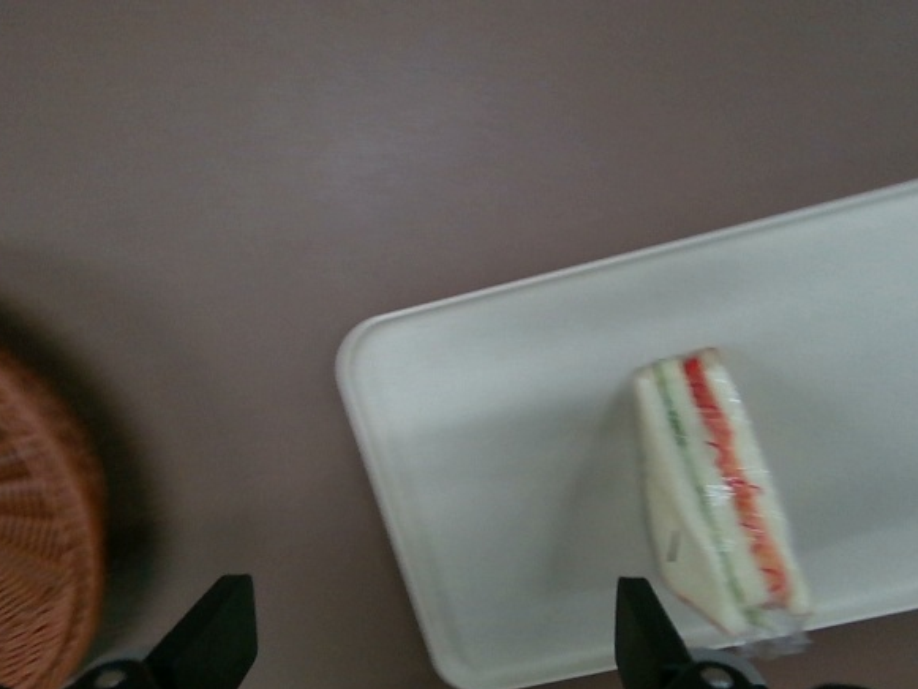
What would the sandwich at 718,492 measure tip to tip, in cm? About 15.1 cm.
I need the actual distance from the sandwich at 718,492 to the tray at 498,459, not the on-screen one. Answer in cm. About 12.8 cm.
Give me the depth of the tray at 498,459. Answer in cm. About 37.4 cm.
